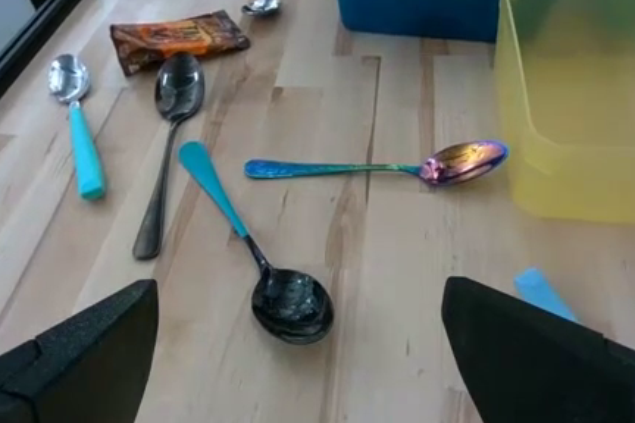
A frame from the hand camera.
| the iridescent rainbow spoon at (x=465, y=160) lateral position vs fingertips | 12.3 cm to the right |
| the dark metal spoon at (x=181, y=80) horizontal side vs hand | left |
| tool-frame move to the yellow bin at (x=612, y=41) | 26.8 cm to the right / 5.7 cm up / 30.0 cm forward |
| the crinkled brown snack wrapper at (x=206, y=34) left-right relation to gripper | left |
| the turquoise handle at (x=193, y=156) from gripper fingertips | 27.1 cm |
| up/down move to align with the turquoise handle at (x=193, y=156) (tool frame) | 2.8 cm down |
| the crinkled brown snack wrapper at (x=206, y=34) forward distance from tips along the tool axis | 39.7 cm |
